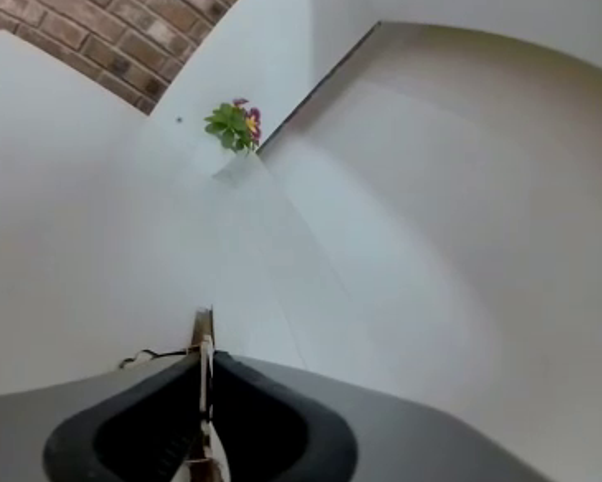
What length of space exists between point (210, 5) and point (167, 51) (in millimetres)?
146

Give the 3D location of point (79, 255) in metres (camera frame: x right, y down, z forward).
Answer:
(-0.140, 0.011, 0.118)

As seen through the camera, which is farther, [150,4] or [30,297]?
[150,4]

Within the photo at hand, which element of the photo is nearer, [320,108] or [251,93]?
[251,93]

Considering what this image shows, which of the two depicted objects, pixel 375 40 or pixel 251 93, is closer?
pixel 251 93

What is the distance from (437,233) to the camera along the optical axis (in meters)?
0.343

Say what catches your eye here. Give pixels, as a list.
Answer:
- metal clip (203,337)

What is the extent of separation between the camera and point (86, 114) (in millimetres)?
226

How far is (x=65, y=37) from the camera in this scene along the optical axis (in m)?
0.279

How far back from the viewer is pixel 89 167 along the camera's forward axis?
6.92 inches

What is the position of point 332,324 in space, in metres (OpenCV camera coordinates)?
(0.040, 0.098, 0.302)

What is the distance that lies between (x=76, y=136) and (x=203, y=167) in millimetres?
247

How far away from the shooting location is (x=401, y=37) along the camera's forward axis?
0.526 meters

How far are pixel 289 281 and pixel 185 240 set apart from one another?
0.526ft

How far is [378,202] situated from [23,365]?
44.8cm

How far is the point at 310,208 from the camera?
49.8 centimetres

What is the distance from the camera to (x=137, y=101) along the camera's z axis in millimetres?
459

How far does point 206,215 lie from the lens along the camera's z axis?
0.314 meters
